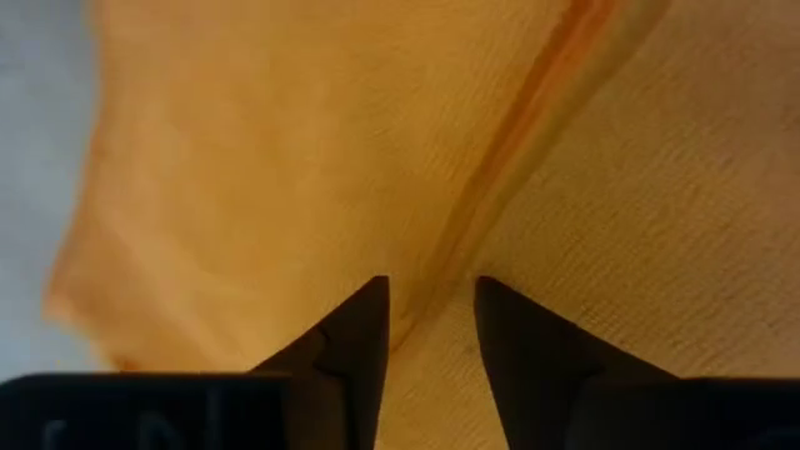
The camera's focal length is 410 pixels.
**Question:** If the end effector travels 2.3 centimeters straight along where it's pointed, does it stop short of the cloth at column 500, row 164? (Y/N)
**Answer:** N

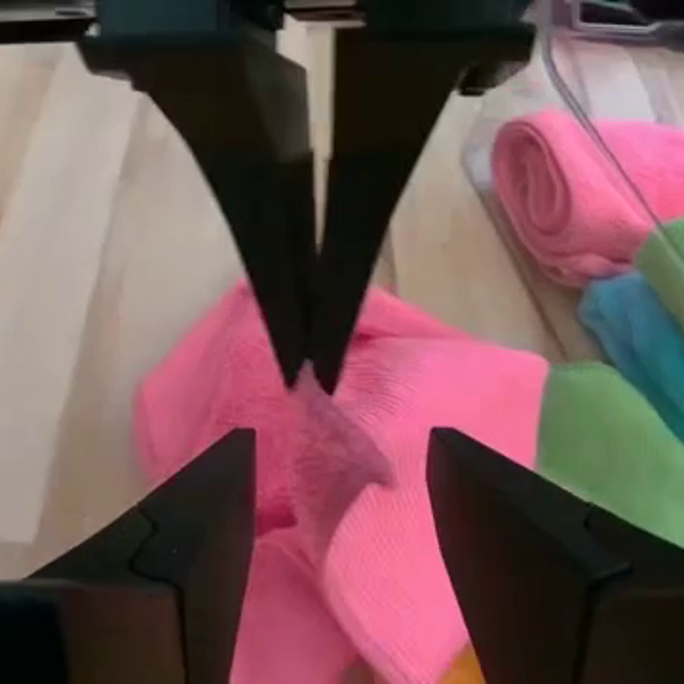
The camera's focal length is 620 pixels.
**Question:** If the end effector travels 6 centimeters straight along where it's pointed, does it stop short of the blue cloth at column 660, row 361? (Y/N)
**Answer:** Y

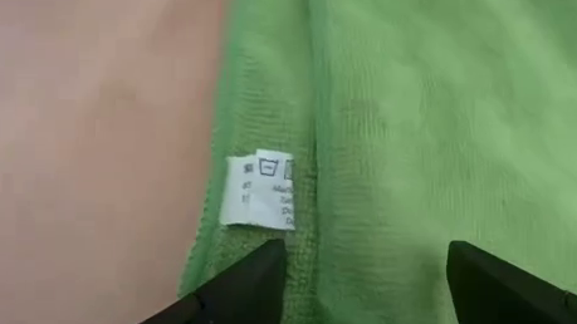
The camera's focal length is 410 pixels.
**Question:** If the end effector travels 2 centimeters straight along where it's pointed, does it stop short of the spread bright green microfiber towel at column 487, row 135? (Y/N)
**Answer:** Y

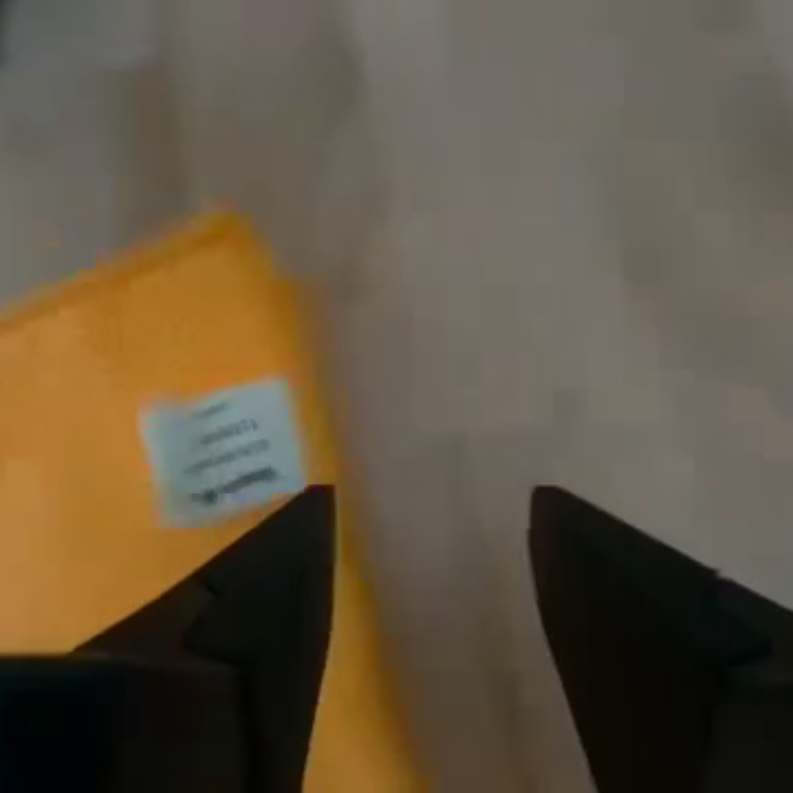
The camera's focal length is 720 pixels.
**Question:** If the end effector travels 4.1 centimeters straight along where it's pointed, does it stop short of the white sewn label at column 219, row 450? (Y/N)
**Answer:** N

